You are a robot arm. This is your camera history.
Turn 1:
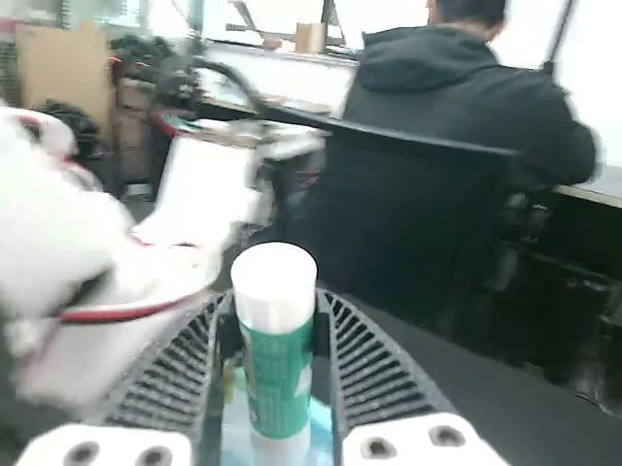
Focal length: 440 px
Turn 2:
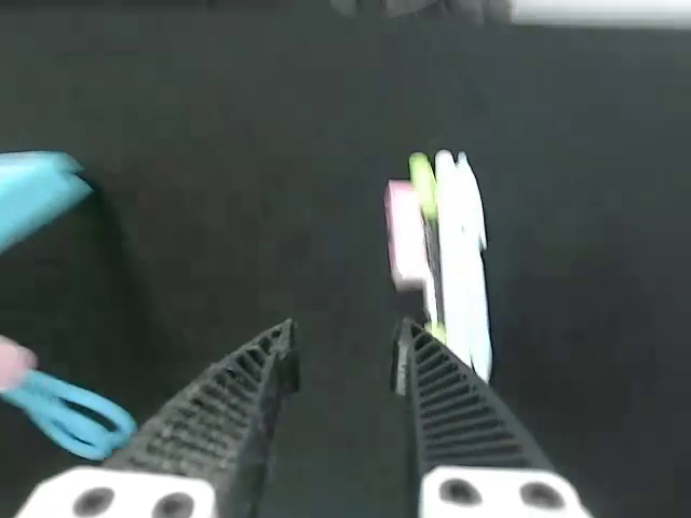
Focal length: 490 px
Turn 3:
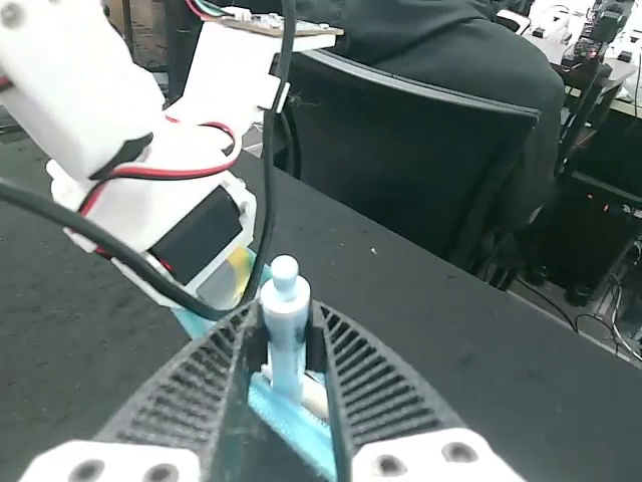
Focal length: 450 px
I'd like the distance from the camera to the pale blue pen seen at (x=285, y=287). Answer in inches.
4.7
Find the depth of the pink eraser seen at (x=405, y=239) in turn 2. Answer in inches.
11.2
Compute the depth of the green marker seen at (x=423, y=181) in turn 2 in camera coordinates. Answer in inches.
11.9
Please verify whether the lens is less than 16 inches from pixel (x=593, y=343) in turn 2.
Yes.
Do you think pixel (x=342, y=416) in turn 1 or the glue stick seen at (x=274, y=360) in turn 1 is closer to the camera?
pixel (x=342, y=416) in turn 1
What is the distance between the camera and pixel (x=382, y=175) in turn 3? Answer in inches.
28.8
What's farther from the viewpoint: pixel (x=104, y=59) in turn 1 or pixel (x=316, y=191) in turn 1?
pixel (x=104, y=59) in turn 1
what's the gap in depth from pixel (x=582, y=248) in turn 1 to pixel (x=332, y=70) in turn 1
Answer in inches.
38.0
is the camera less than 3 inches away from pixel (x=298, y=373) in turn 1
No.
